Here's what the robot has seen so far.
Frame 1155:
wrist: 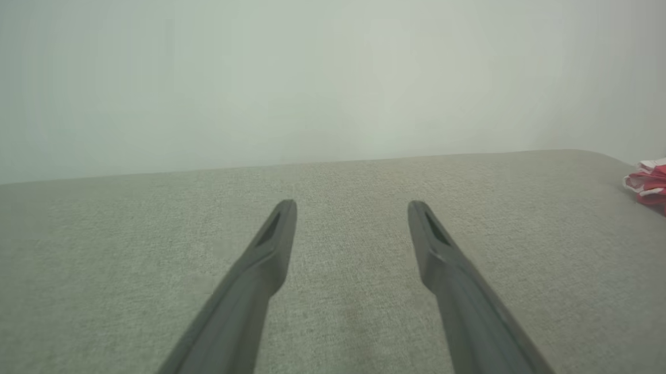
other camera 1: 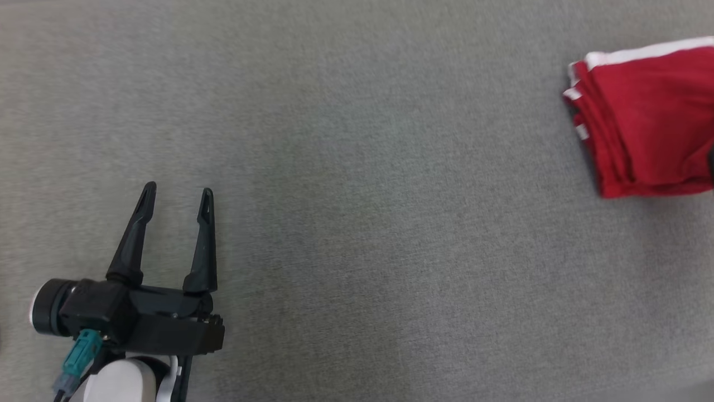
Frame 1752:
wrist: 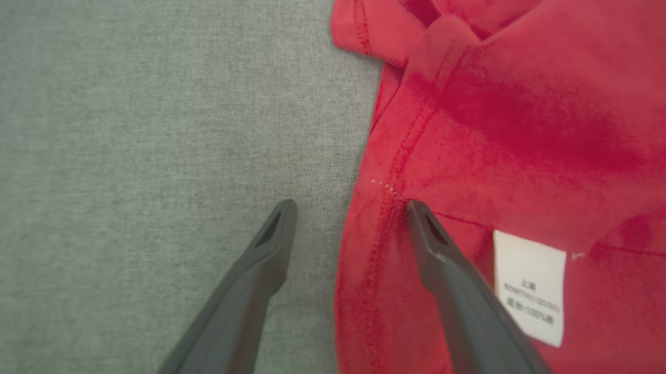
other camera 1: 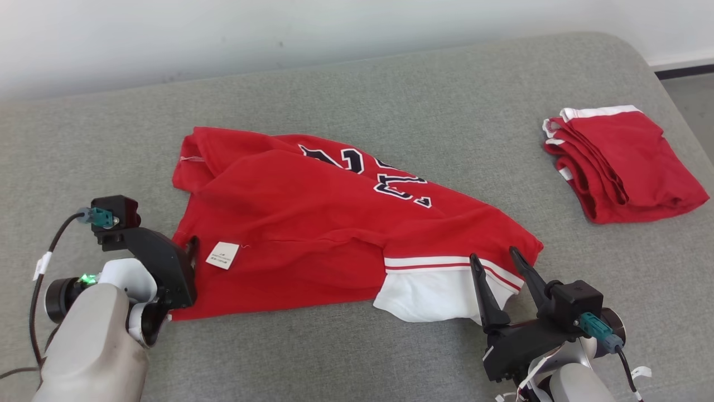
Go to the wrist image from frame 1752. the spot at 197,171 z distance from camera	0.101m
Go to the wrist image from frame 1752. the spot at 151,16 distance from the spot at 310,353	0.150m
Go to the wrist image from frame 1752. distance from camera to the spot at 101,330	0.084m
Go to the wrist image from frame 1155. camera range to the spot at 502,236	0.226m
